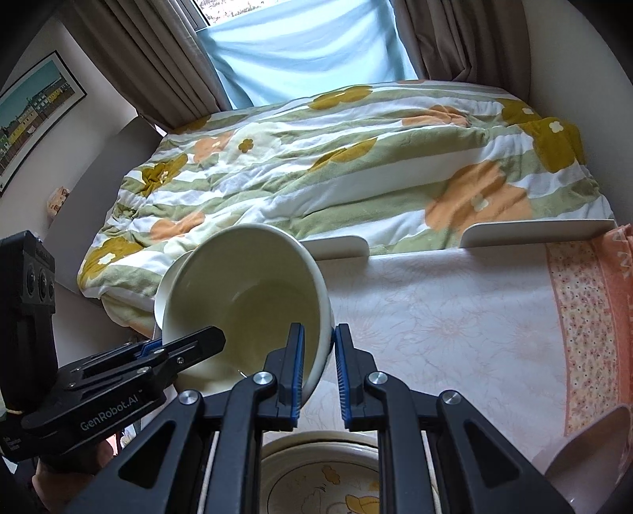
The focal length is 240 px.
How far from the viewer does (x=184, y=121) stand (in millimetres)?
1100

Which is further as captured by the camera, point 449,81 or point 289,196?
point 449,81

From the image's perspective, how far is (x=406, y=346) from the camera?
0.664 ft

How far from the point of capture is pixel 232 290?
15.6 centimetres

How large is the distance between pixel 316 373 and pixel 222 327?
9.5cm

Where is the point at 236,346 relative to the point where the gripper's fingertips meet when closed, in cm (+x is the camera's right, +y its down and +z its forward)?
(-5.7, 1.7, 2.7)

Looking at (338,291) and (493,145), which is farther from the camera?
(493,145)

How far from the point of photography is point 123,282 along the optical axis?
1.676 ft

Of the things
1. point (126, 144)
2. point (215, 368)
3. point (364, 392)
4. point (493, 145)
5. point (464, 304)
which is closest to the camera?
point (364, 392)

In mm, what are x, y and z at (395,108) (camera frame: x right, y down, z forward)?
(263, -544, 658)

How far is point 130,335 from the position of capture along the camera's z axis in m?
0.935

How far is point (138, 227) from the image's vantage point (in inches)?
29.36

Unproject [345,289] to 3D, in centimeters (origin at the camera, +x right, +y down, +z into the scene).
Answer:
(2.9, 2.0, 24.7)

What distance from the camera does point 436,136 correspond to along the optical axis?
1.488 ft

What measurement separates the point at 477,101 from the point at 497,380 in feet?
3.033

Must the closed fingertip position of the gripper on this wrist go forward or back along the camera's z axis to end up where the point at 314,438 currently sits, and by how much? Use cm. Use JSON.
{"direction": "forward", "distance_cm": 2.8}

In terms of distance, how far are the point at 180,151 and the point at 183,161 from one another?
132 mm

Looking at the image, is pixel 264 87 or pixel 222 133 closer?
pixel 222 133

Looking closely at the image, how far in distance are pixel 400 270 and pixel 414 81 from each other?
1.039m

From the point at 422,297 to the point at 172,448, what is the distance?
0.738 feet

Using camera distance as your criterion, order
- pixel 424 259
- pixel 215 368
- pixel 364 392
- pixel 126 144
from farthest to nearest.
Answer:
1. pixel 126 144
2. pixel 424 259
3. pixel 215 368
4. pixel 364 392

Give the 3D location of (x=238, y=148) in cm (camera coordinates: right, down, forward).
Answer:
(-30.4, -46.9, 81.9)

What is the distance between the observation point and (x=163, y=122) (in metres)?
1.068

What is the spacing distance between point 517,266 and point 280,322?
0.241m

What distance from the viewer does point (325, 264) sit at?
0.871 ft

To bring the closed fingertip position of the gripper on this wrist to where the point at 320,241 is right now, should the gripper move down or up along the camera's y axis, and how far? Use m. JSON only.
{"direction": "up", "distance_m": 0.065}

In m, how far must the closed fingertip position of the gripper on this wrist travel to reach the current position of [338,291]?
0.122
